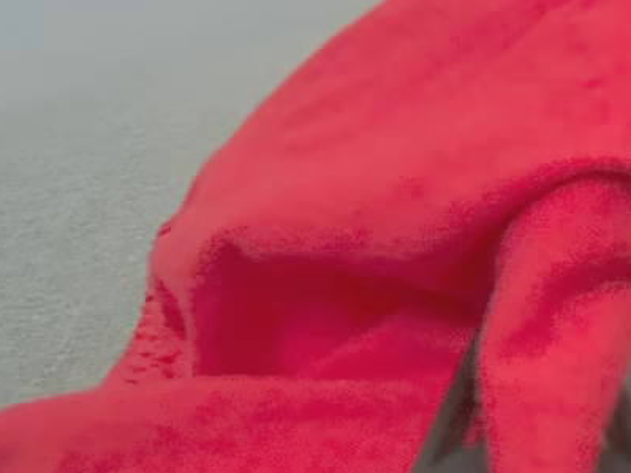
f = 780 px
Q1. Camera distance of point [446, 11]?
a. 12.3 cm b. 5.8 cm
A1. a. 12.3 cm

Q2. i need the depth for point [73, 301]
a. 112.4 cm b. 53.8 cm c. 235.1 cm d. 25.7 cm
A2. d. 25.7 cm

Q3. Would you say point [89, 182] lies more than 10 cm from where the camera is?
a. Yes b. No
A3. a. Yes

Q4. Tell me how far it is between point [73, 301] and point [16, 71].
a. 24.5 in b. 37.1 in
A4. a. 24.5 in

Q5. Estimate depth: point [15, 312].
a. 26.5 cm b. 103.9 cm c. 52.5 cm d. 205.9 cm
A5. a. 26.5 cm

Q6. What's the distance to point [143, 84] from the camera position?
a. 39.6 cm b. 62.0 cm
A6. a. 39.6 cm

